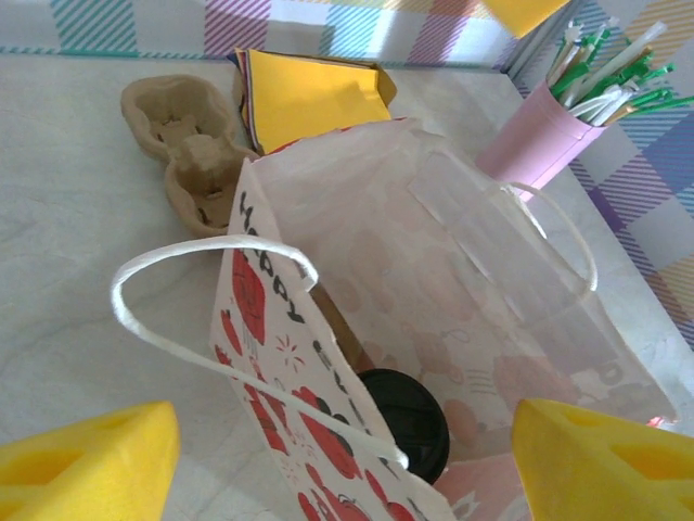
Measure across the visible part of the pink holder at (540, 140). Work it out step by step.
Real span: about 9.9 cm
Opposite edges: (509, 120), (565, 166)
Span in the image = sqrt((565 - 509)^2 + (166 - 120)^2) = 72 px
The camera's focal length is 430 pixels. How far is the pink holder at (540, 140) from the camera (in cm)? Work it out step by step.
Depth = focal length * real span / span in the image = 430 * 9.9 / 72 = 59.1 cm
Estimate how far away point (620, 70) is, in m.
0.533
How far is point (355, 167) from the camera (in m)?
0.257
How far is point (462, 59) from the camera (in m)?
0.800
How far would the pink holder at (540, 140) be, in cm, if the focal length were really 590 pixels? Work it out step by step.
Depth = focal length * real span / span in the image = 590 * 9.9 / 72 = 81.1 cm
